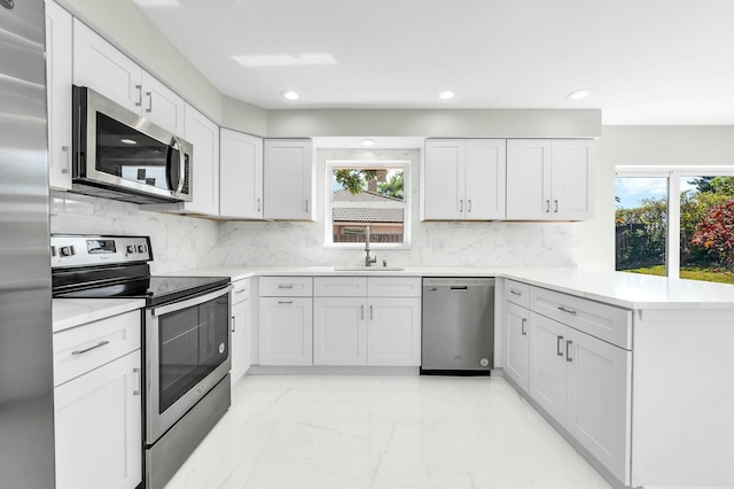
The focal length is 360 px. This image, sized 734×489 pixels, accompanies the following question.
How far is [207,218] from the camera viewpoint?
3426 mm

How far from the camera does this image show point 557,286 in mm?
2070

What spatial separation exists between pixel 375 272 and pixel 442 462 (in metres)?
1.53

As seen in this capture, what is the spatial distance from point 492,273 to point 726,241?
2.83 m

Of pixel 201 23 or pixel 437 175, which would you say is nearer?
pixel 201 23

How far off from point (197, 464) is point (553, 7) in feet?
9.89

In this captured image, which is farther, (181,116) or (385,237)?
(385,237)

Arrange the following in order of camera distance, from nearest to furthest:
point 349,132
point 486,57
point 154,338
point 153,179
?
point 154,338, point 153,179, point 486,57, point 349,132

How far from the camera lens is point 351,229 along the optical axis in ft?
12.4

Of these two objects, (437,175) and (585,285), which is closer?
(585,285)

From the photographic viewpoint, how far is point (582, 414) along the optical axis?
1.86 m

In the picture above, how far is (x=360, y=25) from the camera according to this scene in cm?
205

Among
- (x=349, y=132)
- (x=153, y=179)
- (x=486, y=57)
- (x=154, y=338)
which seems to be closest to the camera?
(x=154, y=338)

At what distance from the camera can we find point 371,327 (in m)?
3.05

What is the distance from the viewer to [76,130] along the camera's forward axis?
152cm

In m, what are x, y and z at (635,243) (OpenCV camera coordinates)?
(2.86, -0.01, 3.79)

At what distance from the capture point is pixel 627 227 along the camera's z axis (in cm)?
378

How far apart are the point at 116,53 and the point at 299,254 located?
2.25 meters

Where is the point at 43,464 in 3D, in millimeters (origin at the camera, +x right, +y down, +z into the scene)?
(-829, 562, 912)

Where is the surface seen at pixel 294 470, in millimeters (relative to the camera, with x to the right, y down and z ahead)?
(-367, 1136, 1796)

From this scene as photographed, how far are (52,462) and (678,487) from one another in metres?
2.28

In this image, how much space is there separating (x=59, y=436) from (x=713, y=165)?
17.7ft

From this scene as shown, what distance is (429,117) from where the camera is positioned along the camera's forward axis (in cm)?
329
